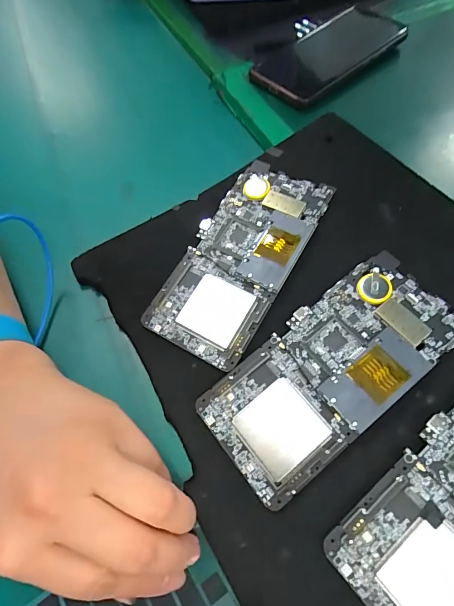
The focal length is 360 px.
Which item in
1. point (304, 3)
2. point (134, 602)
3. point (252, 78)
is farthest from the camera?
point (304, 3)

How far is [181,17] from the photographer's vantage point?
0.404 metres

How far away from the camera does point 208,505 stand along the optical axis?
0.196 metres

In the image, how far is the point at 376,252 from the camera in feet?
0.769

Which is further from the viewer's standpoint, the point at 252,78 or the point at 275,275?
the point at 252,78

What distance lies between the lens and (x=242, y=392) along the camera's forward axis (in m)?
0.215

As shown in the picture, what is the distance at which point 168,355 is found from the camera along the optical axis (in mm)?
237

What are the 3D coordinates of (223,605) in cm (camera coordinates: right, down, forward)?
(-0.2, 15.0, 18.1)

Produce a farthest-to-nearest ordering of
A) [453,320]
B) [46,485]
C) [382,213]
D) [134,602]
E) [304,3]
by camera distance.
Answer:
[304,3]
[382,213]
[453,320]
[134,602]
[46,485]

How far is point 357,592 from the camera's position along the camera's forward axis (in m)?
0.168

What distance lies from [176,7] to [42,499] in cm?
48.0

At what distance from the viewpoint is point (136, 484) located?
15.5 centimetres

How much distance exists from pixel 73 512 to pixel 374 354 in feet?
0.545

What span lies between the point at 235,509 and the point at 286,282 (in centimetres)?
13.7

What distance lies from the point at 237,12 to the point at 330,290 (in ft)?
1.155

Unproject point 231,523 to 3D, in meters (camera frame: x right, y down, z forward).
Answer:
(0.002, 0.115, 0.190)

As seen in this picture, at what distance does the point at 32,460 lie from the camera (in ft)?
0.492

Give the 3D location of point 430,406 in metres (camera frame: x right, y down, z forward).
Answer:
(0.113, 0.057, 0.201)

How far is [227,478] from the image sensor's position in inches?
7.87

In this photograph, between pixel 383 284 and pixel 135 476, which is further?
pixel 383 284

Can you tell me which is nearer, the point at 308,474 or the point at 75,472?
the point at 75,472

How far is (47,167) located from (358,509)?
1042 mm

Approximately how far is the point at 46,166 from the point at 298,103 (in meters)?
0.844
